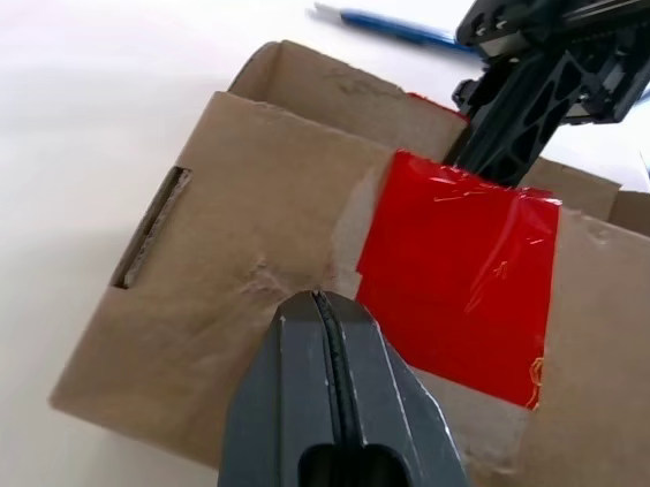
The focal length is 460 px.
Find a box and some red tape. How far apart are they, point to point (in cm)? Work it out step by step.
Box: pixel (258, 217), depth ≈ 10.6 cm
Red tape: pixel (459, 257), depth ≈ 10.4 cm
Gap in the image plane ≈ 4.7 cm
Depth gap = 10.6 − 10.4 = 0.2 cm
Distance = √(gap in the image plane² + depth gap²) = √(4.7² + 0.2²) = 4.7 cm
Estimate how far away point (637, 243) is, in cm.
10.9
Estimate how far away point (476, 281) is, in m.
0.10
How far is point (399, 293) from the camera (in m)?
0.10
